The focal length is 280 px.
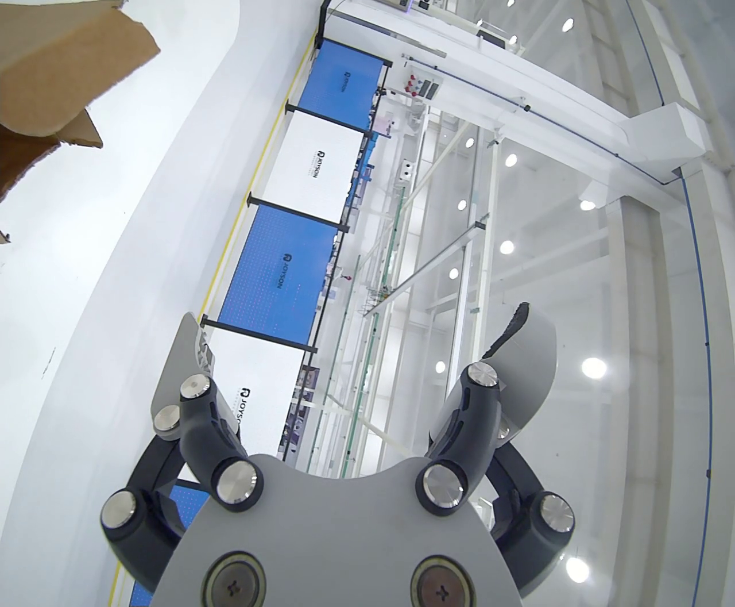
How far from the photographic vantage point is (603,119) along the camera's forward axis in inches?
94.40

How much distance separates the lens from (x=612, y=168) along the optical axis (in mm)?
2483

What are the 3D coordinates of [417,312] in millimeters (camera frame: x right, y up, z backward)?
(1103, -336, -4895)

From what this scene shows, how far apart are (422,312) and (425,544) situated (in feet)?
16.40

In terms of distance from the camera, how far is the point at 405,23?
247.3 cm

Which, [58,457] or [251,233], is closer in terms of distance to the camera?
[58,457]

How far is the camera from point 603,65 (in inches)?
108.30

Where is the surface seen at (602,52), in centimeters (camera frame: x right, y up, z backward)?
(292.3, 284.0, -279.2)

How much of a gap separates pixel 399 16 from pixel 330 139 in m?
1.57

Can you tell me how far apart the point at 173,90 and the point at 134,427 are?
7.380 feet

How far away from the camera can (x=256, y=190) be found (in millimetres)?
2193

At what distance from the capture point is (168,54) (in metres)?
0.34

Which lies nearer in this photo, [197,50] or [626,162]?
[197,50]

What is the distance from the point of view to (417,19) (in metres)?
2.53

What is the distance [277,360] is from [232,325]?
388 millimetres

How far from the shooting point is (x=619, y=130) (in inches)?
92.95

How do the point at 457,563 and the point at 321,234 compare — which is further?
the point at 321,234

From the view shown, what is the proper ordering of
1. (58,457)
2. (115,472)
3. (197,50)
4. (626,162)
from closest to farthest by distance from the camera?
(197,50) → (58,457) → (115,472) → (626,162)

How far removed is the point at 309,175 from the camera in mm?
2155

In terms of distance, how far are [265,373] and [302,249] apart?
2.984ft

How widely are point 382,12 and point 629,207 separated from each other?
3.15m

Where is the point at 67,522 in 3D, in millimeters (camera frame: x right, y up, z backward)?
(-1517, -1211, -1287)

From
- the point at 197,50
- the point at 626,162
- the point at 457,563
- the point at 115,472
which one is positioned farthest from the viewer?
the point at 626,162
